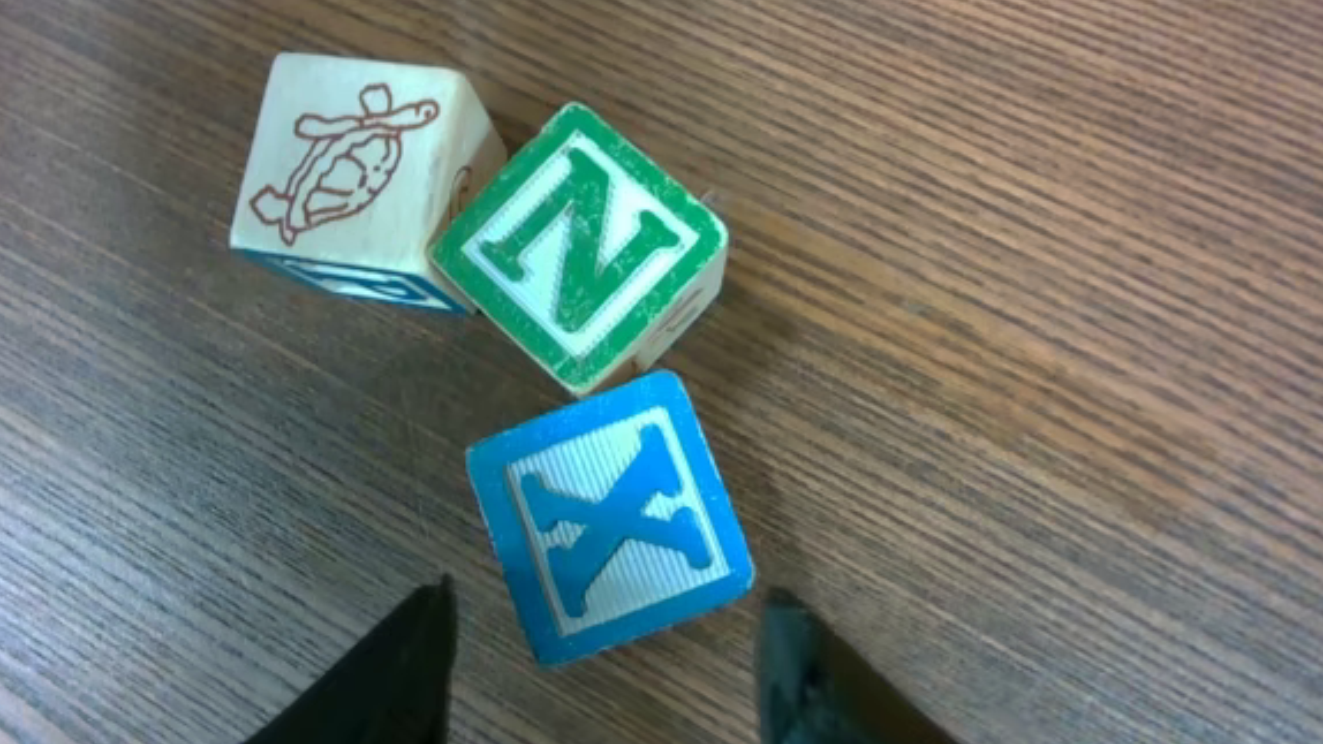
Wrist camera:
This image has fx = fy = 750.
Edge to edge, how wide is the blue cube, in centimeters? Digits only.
3.0

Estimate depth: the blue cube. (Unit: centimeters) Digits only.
9.4

